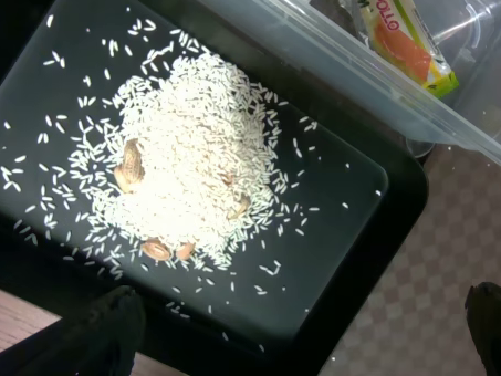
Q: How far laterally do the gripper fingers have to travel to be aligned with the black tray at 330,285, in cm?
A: Right: 2.1 centimetres
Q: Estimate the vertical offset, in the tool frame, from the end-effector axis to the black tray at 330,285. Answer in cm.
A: Down: 11.8 centimetres
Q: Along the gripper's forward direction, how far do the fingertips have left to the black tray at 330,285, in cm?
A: 13.4 centimetres
